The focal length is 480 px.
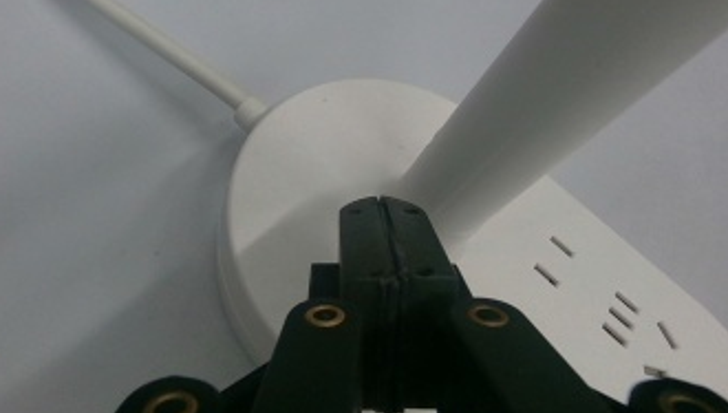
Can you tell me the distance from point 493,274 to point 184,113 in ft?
0.355

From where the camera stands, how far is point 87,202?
0.425ft

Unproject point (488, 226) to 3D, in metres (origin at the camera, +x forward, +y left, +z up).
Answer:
(0.137, -0.035, -0.006)

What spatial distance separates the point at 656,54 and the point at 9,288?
0.465 ft

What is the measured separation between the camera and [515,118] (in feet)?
0.275

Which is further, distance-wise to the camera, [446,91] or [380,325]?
[446,91]

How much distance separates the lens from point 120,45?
0.158 m

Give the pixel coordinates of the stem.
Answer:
(572, 76)

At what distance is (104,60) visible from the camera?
153mm

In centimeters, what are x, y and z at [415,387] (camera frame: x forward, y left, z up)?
(8.0, -0.8, -3.0)

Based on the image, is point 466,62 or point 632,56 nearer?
point 632,56

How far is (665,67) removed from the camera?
70 mm

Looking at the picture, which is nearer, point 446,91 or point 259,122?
point 259,122

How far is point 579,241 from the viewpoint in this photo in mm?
146

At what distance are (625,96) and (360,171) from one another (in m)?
0.069

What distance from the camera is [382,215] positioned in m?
0.094

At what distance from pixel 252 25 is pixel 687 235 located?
0.203 metres

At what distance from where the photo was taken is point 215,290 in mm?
130
